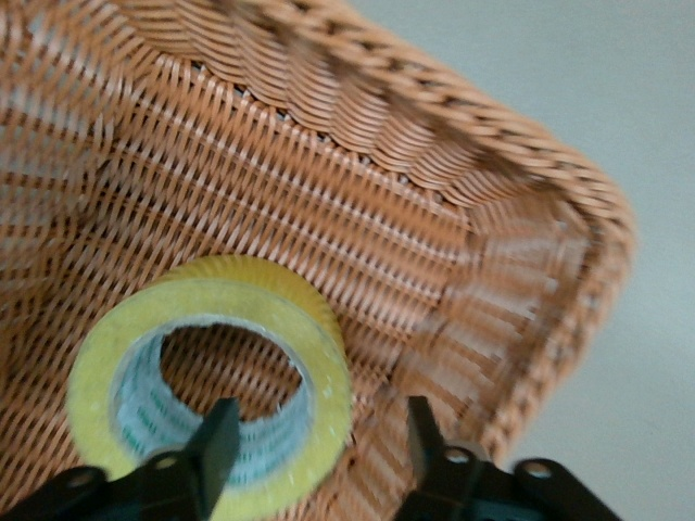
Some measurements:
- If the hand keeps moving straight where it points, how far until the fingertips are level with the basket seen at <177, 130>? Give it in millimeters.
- about 34 millimeters
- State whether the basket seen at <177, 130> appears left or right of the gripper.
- left
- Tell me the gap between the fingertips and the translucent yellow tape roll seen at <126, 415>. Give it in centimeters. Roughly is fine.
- about 9 centimeters
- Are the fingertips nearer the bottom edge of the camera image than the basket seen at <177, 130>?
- yes
